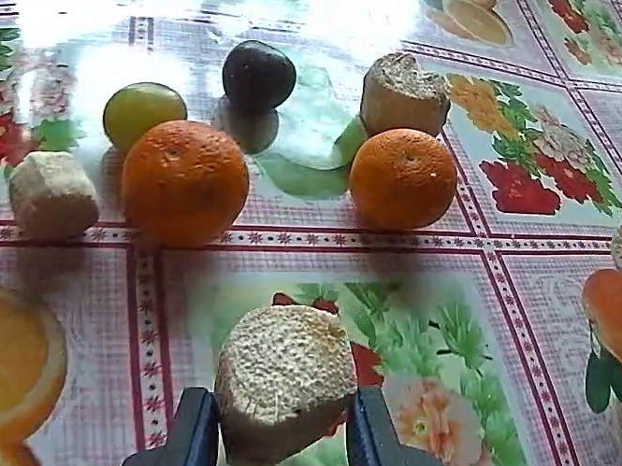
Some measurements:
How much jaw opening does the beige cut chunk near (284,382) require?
2.8cm
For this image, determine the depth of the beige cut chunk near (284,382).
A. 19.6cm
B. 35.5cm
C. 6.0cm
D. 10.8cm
D
